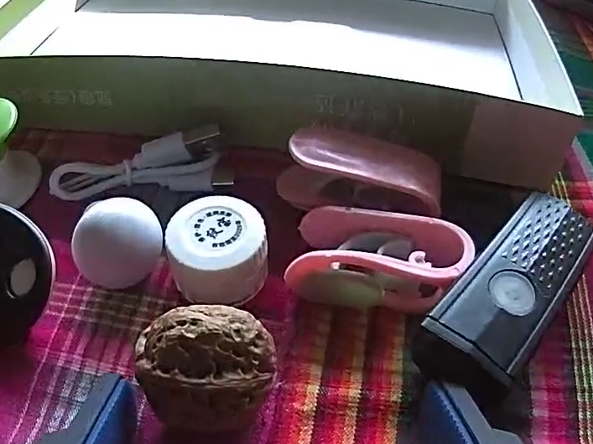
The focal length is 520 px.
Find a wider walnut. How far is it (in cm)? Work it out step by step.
Pixel: (207, 369)
Opposite edges: (133, 368), (275, 368)
Size in the image = 275 − 133 = 142 px
Real size ≈ 3.1 cm
Distance from the camera = focal length × real size ÷ size in the image = 520 × 3.1 ÷ 142 = 11.4 cm
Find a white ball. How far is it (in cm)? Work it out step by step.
Pixel: (117, 242)
Opposite edges: (117, 198), (117, 290)
Size in the image = 290 − 198 = 92 px
Real size ≈ 2.5 cm
Distance from the camera = focal length × real size ÷ size in the image = 520 × 2.5 ÷ 92 = 14.1 cm
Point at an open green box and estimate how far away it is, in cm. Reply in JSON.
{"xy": [262, 91], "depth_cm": 15.7}
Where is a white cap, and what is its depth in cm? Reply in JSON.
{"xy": [217, 249], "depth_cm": 13.1}
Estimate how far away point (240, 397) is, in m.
0.108
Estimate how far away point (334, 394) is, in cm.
12.4
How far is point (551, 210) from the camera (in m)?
0.133
